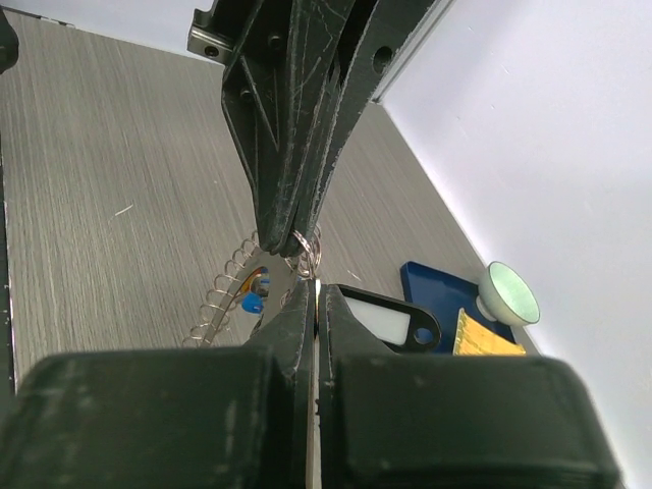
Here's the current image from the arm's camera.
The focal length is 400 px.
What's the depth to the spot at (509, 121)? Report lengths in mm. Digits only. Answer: 734
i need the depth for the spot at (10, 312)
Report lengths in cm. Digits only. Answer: 31.7
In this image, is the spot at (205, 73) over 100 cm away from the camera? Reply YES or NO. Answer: NO
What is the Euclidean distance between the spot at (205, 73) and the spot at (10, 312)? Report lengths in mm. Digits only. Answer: 464
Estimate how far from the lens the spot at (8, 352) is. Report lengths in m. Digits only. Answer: 0.301
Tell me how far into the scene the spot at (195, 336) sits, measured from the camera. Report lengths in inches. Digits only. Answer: 15.0
